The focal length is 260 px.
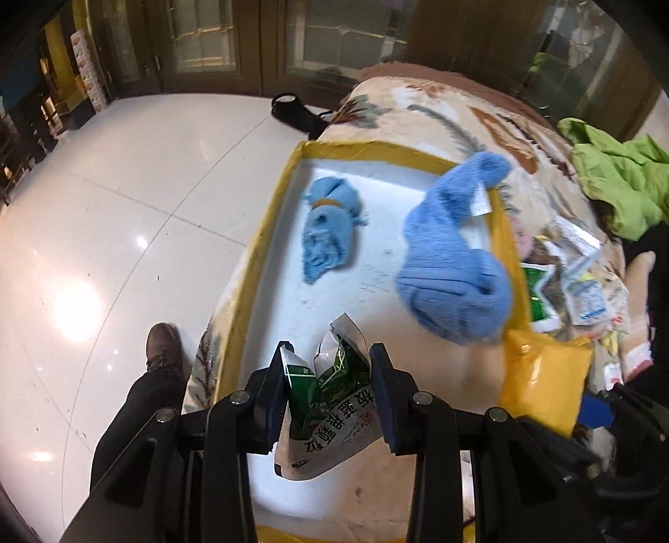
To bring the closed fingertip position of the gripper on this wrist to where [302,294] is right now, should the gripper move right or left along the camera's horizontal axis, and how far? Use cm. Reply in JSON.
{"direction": "left", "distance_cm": 2.1}

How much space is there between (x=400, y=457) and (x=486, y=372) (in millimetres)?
90

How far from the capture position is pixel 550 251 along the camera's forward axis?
20.5cm

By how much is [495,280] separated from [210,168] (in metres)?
0.926

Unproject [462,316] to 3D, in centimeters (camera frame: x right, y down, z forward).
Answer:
(8.1, 2.1, 14.4)

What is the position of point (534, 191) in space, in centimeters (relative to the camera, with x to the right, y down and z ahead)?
(28.9, -13.0, 26.5)

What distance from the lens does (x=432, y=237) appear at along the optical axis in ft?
0.509

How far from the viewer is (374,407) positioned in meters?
0.105

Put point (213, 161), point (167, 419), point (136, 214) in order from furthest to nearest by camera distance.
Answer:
point (213, 161) → point (136, 214) → point (167, 419)

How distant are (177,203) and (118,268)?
290mm

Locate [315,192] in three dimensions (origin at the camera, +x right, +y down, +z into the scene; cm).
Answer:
(-1.2, -6.6, 18.2)

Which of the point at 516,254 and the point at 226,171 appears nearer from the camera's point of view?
the point at 516,254

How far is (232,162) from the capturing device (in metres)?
0.795

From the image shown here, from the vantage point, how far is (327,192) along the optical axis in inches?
7.20

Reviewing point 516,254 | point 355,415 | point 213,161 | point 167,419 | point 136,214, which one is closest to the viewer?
point 167,419

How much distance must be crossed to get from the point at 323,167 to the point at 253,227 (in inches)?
20.38

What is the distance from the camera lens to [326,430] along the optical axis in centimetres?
9.5

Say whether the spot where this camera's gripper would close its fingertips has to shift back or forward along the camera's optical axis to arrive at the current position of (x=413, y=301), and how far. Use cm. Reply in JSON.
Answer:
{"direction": "forward", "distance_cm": 2.7}

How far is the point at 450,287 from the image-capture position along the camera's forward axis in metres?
0.144

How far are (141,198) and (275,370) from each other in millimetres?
964

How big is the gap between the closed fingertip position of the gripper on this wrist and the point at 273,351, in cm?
5.0

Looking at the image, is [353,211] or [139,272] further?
[139,272]

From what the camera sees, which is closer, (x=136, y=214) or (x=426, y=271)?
(x=426, y=271)

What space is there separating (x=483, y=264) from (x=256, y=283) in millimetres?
148

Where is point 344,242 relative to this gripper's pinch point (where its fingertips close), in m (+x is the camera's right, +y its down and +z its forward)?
(0.008, -0.060, 0.033)

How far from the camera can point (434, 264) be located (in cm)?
15.0

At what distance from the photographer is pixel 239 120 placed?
3.019ft
